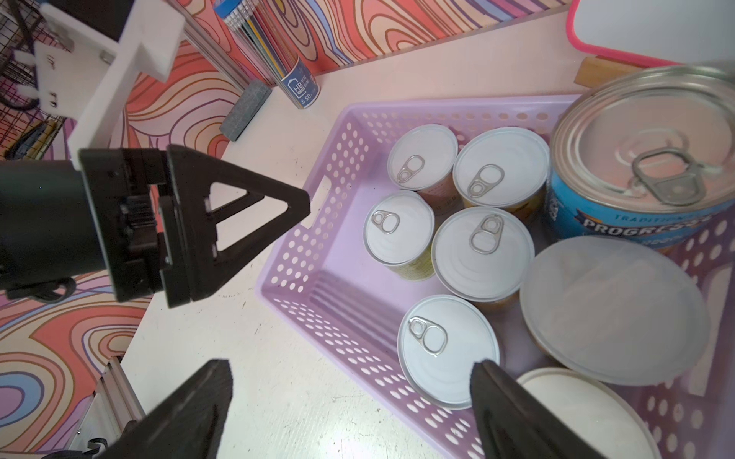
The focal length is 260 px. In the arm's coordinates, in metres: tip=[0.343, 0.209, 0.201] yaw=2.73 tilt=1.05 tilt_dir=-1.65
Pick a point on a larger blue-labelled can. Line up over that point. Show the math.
Larger blue-labelled can: at (644, 159)
Spot straight below the gripper: (440, 378)
Error right in the picture ≈ 0.138 m
Error up in the picture ≈ 0.099 m
Picture right, in the arm's axes = (cos(yaw), sin(yaw)) = (cos(2.73), sin(2.73)) = (-0.916, 0.400)
Picture up, in the arm's axes = (-sin(yaw), cos(yaw)) = (-0.400, -0.916)
Move = error right × picture right + error up × picture up = 0.138 × (-0.916, 0.400) + 0.099 × (-0.400, -0.916) = (-0.166, -0.035) m
Target = tip + move = (0.343, 0.209) + (-0.166, -0.035) = (0.177, 0.174) m
Distance to move = √((-0.166)² + (-0.035)²) = 0.170 m
Lined up before moving (within 0.02 m)? 0.170 ≥ 0.02, so no
